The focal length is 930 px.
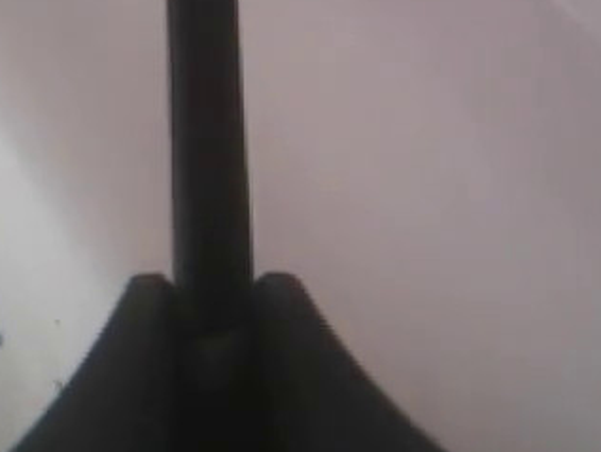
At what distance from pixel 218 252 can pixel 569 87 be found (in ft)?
0.900

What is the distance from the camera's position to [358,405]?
8.8 centimetres

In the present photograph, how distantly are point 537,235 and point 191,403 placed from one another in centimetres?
29.6

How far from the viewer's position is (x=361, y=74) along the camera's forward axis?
37.2 cm

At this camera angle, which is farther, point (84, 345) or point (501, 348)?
point (84, 345)

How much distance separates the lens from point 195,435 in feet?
0.336

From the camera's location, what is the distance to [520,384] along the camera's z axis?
1.335ft

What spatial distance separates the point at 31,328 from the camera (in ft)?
1.605

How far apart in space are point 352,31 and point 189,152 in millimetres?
267

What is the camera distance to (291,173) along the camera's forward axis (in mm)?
399

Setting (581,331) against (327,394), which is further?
(581,331)

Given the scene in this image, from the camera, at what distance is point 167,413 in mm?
97

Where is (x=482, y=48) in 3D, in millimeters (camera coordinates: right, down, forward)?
(69, -67, 356)

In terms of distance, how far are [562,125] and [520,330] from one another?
3.44 inches

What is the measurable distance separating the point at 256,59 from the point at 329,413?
1.011 feet

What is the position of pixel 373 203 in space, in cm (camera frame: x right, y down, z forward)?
(3.0, -1.0, 39.4)

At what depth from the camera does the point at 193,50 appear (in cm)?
11.3

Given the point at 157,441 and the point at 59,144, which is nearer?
the point at 157,441

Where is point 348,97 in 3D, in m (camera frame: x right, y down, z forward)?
(0.020, -0.052, 0.378)

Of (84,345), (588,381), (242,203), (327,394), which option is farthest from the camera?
(84,345)

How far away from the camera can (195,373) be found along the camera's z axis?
10.3 centimetres

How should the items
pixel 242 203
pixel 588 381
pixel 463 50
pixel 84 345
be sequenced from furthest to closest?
pixel 84 345 > pixel 588 381 > pixel 463 50 > pixel 242 203

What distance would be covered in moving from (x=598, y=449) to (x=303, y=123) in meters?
0.175
